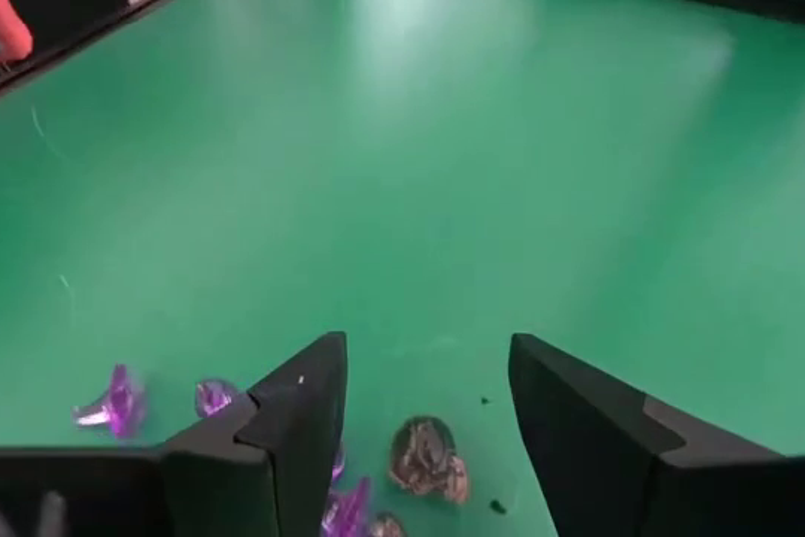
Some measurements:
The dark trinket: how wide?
2 centimetres
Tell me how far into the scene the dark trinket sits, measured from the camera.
14 centimetres
